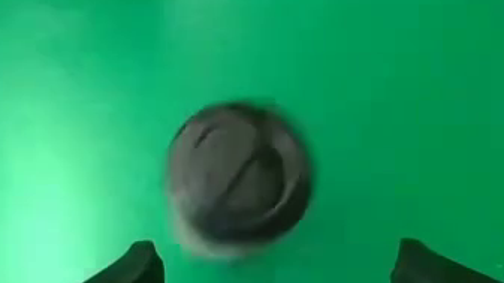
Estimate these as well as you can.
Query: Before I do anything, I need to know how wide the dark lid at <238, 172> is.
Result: 0.039 m.
